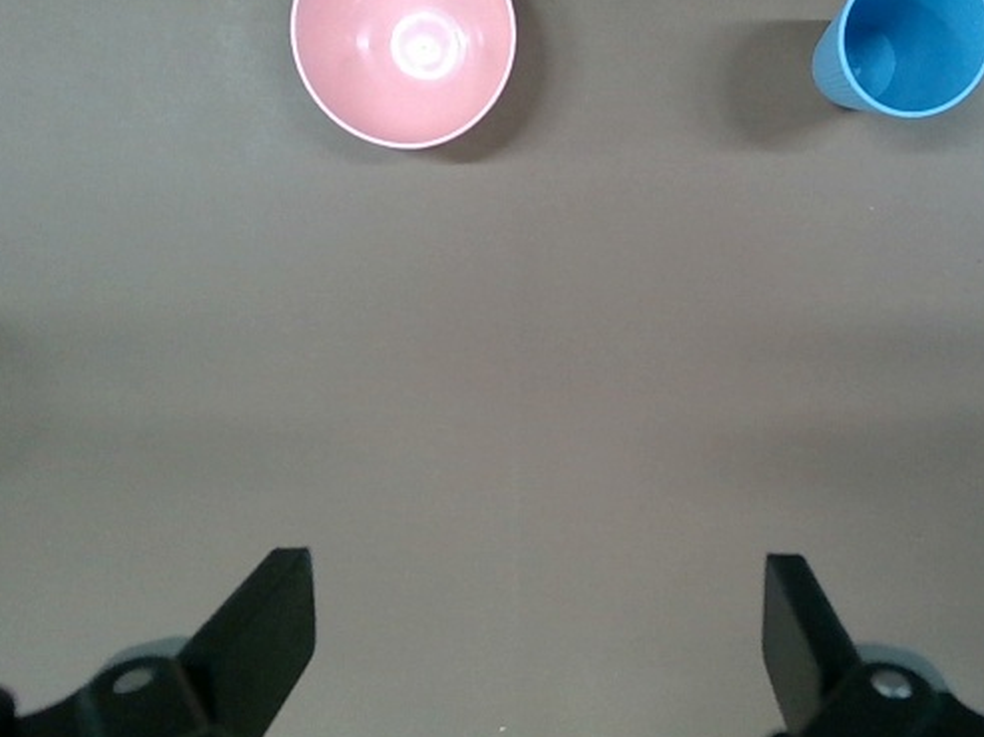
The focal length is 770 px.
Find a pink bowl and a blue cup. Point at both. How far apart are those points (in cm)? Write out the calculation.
Pink bowl: at (403, 18), depth ≈ 50.4 cm
Blue cup: at (907, 48), depth ≈ 48.5 cm
Offset across the image ≈ 32.4 cm
Depth offset = 50.4 - 48.5 = 1.9 cm
Total distance = √(offset across the image² + depth offset²) = √(32.4² + 1.9²) = 32.5 cm
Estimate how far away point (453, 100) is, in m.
0.509
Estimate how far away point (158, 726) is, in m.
0.096
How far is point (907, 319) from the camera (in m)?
0.533
